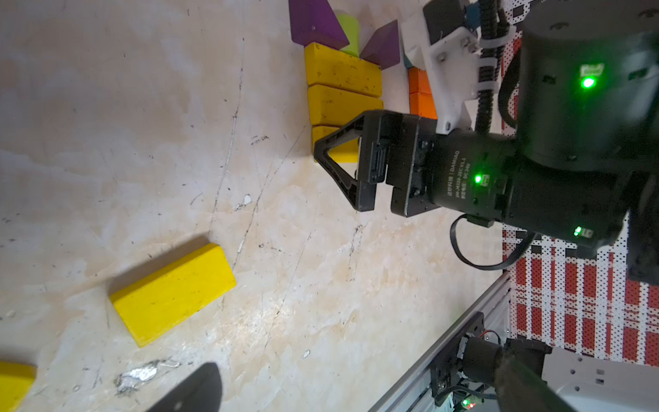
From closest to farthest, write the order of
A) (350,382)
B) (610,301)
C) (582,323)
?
1. (350,382)
2. (610,301)
3. (582,323)

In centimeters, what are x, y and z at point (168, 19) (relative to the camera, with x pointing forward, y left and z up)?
(18.8, 9.6, 10.5)

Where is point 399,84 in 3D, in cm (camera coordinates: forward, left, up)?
(34.7, -8.7, 13.9)

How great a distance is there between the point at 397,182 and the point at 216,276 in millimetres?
137

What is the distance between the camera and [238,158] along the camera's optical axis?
21.8 cm

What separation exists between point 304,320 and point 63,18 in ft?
0.77

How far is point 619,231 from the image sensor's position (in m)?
0.14

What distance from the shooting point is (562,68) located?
113 mm

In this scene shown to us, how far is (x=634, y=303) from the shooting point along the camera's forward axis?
0.50 meters

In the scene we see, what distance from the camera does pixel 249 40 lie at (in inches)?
8.75

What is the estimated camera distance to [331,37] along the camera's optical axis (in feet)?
0.80

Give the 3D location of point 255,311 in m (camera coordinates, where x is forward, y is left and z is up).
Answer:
(0.227, 0.056, -0.077)

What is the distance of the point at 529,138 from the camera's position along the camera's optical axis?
140mm

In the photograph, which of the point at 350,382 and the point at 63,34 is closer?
the point at 63,34

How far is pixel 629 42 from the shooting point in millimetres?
97

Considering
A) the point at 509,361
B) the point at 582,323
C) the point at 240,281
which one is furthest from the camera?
the point at 582,323

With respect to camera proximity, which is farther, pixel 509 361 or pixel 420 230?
pixel 420 230

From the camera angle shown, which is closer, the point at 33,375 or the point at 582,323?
the point at 33,375

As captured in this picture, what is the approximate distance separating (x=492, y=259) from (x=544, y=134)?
540 mm

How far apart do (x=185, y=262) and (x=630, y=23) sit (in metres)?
0.24

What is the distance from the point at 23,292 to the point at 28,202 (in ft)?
0.13

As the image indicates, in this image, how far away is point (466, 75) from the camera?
0.20m

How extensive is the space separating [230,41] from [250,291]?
17.0 centimetres
